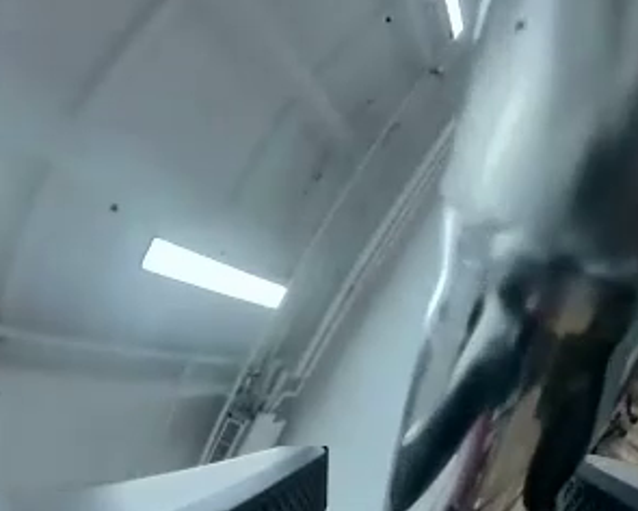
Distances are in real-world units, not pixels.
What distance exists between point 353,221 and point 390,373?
1748 mm

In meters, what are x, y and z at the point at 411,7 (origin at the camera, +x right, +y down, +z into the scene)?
(0.820, -2.799, 3.165)

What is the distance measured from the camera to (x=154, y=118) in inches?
92.14

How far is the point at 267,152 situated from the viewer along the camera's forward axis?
3.12 metres

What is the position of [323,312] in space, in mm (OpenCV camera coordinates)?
(34, 621, 3617)

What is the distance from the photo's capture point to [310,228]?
12.902 ft

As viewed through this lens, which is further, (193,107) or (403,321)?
(403,321)

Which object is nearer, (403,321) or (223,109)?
(223,109)

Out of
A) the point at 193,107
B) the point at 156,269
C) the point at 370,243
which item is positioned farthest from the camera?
the point at 370,243

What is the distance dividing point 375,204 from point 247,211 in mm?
1389

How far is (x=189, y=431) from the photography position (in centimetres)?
339.8

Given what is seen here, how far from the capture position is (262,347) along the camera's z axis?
10.981 feet

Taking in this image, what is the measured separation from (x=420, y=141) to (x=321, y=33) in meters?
1.61

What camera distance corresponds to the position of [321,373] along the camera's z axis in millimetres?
3726

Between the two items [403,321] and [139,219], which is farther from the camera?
[403,321]

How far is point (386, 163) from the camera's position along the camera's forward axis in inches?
149.21

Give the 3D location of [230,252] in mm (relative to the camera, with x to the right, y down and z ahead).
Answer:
(-848, -36, 3281)

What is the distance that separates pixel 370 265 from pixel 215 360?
1813 millimetres

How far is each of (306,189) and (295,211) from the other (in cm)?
25.7

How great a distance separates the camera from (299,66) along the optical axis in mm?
2882

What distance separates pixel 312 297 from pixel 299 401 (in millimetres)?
1271

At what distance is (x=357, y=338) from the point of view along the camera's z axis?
358.9 centimetres

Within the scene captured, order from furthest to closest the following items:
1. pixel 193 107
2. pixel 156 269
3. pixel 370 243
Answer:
1. pixel 370 243
2. pixel 193 107
3. pixel 156 269
